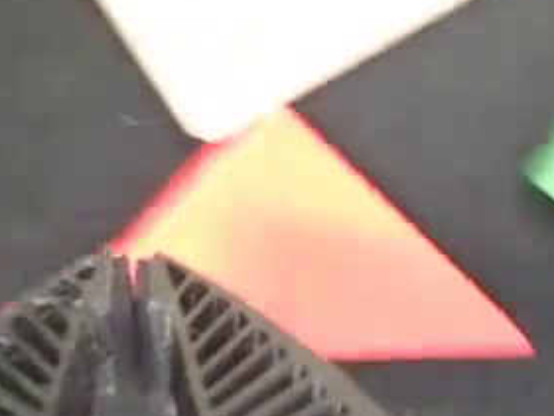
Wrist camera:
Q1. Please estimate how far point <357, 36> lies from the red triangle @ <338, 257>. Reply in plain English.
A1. In the real scene, point <357, 36> and the red triangle @ <338, 257> are separated by 40 millimeters, point to point.

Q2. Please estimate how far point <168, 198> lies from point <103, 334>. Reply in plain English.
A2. In the real scene, point <168, 198> and point <103, 334> are separated by 46 millimeters, point to point.

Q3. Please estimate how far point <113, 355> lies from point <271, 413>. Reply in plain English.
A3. In the real scene, point <113, 355> and point <271, 413> are separated by 31 millimeters, point to point.

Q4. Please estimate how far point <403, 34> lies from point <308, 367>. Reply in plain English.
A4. In the real scene, point <403, 34> and point <308, 367> are separated by 72 millimeters, point to point.

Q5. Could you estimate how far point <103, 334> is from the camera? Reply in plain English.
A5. The camera is separated from point <103, 334> by 118 millimeters.

